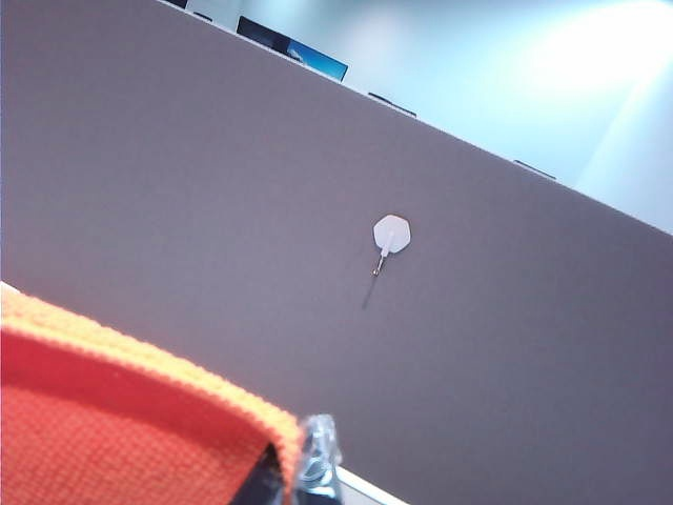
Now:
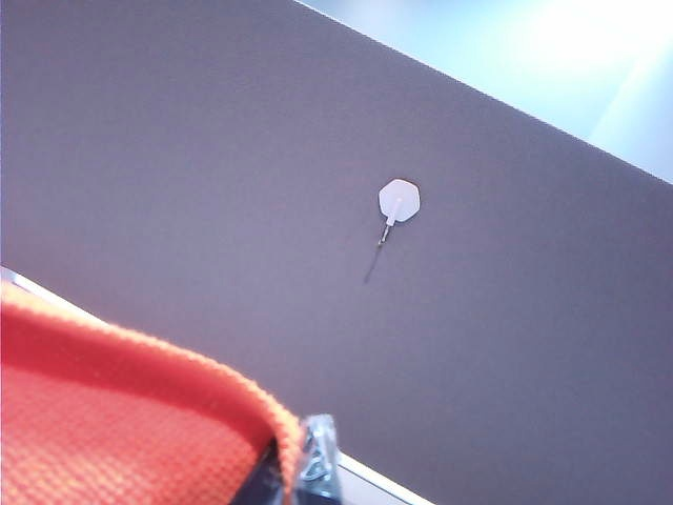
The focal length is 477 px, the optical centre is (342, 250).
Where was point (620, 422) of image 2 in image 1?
[600, 437]
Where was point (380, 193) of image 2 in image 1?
[374, 227]
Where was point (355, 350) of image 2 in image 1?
[355, 371]
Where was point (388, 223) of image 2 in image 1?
[382, 254]
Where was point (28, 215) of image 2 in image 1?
[57, 247]
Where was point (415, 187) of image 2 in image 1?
[406, 222]
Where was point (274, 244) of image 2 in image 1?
[281, 273]
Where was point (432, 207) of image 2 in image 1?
[423, 239]
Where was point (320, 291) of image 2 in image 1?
[322, 316]
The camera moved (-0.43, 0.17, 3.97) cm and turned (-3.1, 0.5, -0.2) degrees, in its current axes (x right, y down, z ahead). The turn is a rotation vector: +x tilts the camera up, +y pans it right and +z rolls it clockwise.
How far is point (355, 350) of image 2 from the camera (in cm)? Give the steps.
Match in image 1: (355, 371)
Lens distortion: small
Corrected for the turn = (355, 371) rotated by (3.1, -0.5, 0.2) degrees = (350, 344)
Shift in y = 344 − 350 = -6 px, too small to triangulate
Estimated depth ≈ 40.1 cm
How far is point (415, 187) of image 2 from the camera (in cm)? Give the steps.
Match in image 1: (406, 222)
Lens distortion: small
Corrected for the turn = (406, 222) rotated by (3.1, -0.5, 0.2) degrees = (402, 196)
Shift in x = 402 − 415 = -13 px
Pixels from centre = 402 − 342 = 60 px
Depth = (focal length × move right − pixels from centre × move ahead) / shift = (477 × (-0.43) − 60 × 3.97) / (-13) = (-205.11 − 238.2) / (-13) = -443.31 / (-13) = 34.1 cm
